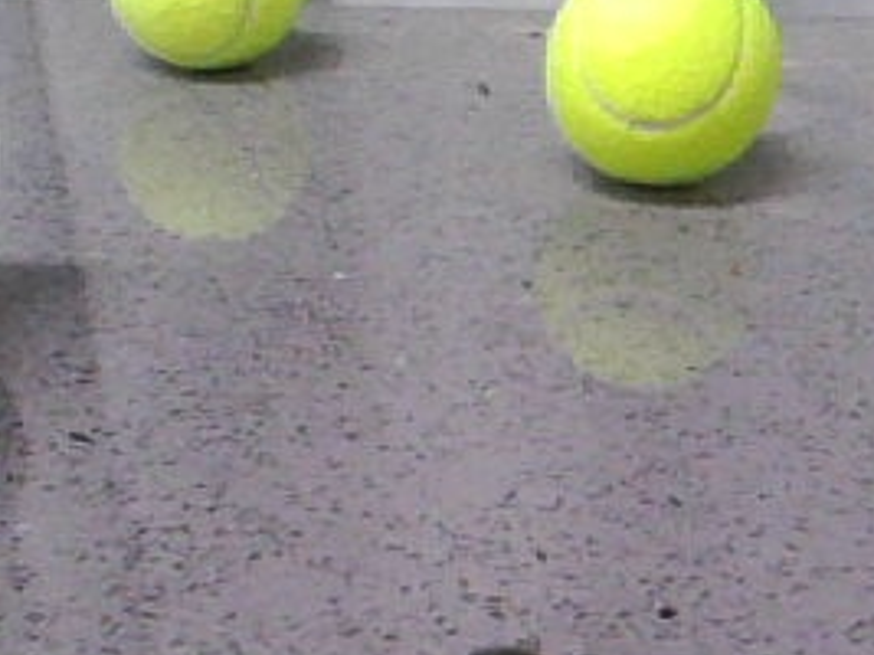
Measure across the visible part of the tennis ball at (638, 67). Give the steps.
Real span ≈ 6.5 cm
Opposite edges: (548, 67), (780, 67)
Apparent span = 780 − 548 = 232 px
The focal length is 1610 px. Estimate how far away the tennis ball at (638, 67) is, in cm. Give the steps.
Distance = focal length × real span / apparent span = 1610 × 6.5 / 232 = 45.1 cm
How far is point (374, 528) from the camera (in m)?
0.301
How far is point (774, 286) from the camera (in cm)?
40.9
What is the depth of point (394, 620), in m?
0.274
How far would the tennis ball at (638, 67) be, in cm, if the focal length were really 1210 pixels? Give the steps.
Distance = focal length × real span / apparent span = 1210 × 6.5 / 232 = 33.9 cm
